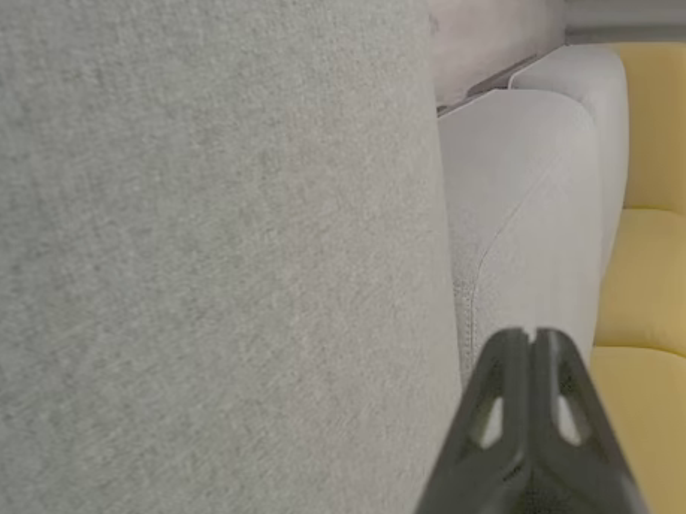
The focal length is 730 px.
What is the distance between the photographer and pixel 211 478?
0.188 meters

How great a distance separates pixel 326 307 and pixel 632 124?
2657 mm

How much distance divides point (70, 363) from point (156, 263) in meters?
0.030

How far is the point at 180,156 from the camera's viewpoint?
0.579ft

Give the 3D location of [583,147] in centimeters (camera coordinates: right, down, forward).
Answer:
(43.5, -20.5, 129.4)

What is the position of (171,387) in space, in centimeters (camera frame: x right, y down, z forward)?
(-3.7, 2.9, 17.5)

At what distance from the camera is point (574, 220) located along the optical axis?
105.3 cm

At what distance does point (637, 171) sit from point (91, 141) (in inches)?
108.40

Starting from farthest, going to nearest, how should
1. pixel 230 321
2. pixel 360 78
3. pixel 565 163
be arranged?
1. pixel 565 163
2. pixel 360 78
3. pixel 230 321

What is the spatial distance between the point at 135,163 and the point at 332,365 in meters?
0.103

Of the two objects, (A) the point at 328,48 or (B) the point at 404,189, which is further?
(B) the point at 404,189

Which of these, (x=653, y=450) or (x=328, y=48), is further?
(x=653, y=450)

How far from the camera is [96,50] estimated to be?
0.510ft

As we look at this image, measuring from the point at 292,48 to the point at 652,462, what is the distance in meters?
1.219

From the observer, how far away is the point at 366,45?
0.275 meters

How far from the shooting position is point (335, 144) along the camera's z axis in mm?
248

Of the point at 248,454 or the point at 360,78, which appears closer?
the point at 248,454

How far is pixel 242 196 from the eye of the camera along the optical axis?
19.8 cm

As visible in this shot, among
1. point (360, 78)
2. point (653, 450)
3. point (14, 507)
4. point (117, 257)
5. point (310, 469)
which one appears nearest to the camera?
point (14, 507)

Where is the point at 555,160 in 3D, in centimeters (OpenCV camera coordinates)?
(30.8, -14.4, 104.7)

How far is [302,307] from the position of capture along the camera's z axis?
0.225 metres

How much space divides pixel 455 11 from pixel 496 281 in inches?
45.62

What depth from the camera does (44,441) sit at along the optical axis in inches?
5.72
